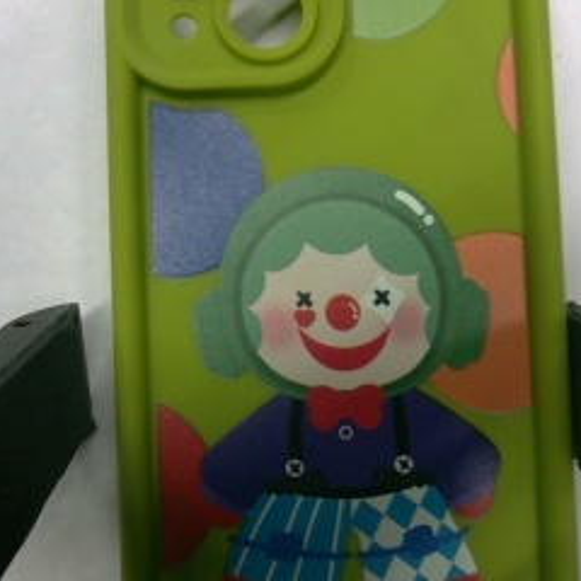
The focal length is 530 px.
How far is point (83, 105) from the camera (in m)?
0.104
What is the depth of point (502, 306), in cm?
9.1
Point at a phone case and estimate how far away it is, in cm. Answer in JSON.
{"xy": [340, 342], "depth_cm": 9.1}
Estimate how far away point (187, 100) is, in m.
0.094
